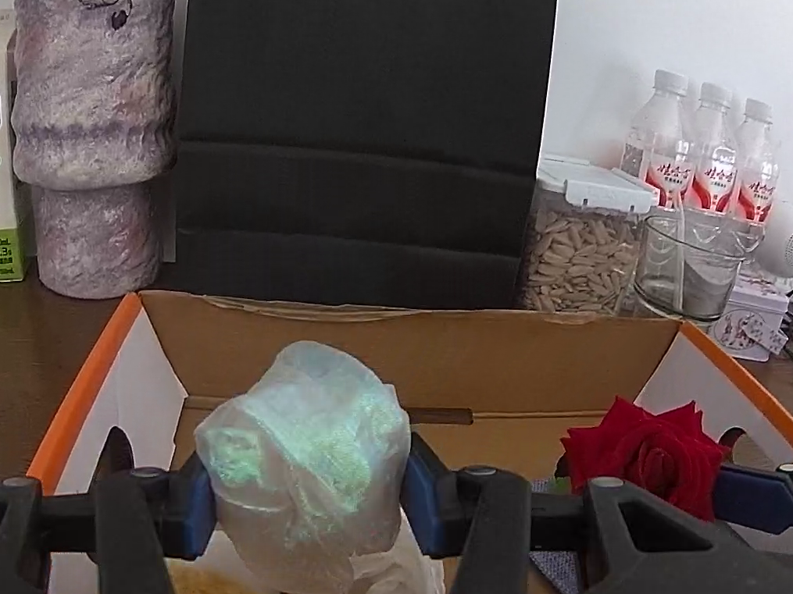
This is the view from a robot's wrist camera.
Prompt: Grasp planning: width of the shiny plastic bag at pixel (x=304, y=457)?
[a] 5.0 cm [b] 11.0 cm [c] 2.3 cm
Response: [a]

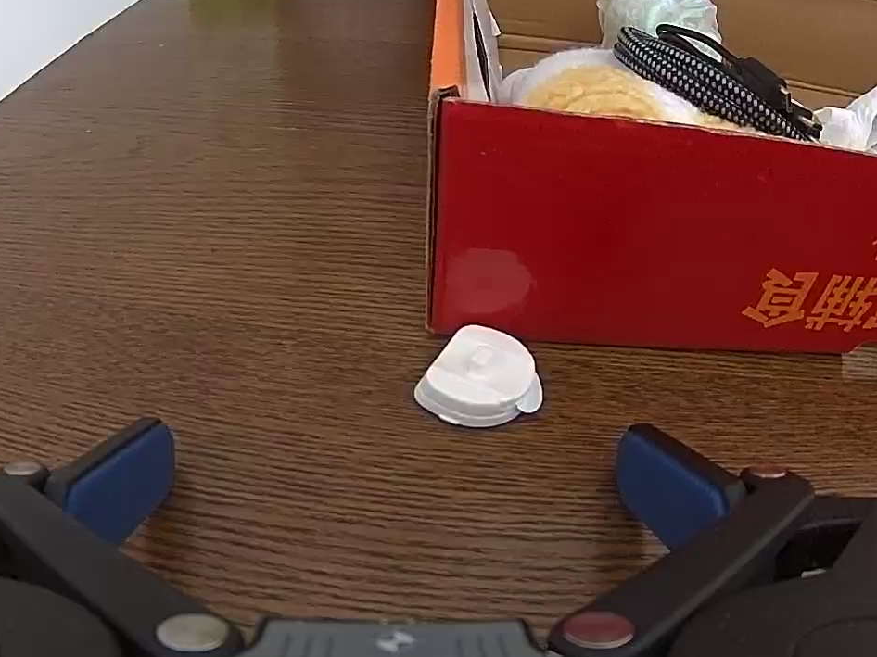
Prompt: Grasp planning: width of the white cap at pixel (x=483, y=377)?
[a] 6.3 cm [b] 4.0 cm [c] 2.5 cm
Response: [c]

